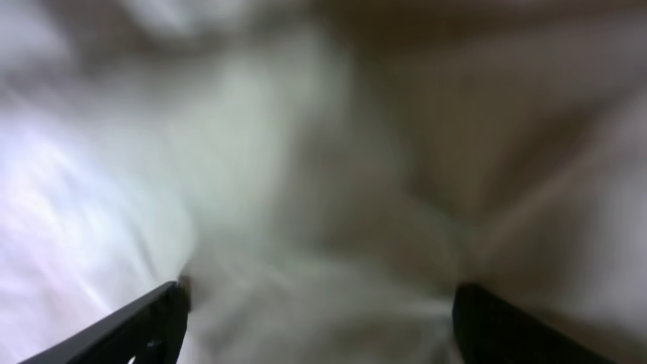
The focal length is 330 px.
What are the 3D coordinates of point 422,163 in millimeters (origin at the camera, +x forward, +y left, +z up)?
(92, -29, 5)

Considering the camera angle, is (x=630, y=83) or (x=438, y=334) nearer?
(x=630, y=83)

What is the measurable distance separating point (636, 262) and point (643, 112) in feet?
0.128

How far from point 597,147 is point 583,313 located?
47 millimetres

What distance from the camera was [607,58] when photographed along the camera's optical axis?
7.8cm

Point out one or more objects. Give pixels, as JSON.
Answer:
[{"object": "blurred cloth", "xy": [334, 173]}]

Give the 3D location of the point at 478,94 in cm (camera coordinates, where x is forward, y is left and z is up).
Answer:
(8.5, -4.1, 2.3)

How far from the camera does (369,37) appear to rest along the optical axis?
0.288 feet

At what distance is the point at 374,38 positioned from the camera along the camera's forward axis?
0.088 m

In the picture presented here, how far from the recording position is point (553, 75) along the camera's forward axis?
81 mm

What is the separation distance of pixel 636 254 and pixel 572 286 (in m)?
0.017

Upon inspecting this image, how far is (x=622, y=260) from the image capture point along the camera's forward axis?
0.283 feet

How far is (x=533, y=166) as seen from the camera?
0.086 metres

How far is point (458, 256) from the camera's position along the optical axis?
96mm

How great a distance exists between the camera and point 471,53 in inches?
3.29

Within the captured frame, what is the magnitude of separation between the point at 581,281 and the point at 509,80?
5.9cm

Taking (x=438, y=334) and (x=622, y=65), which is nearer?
(x=622, y=65)
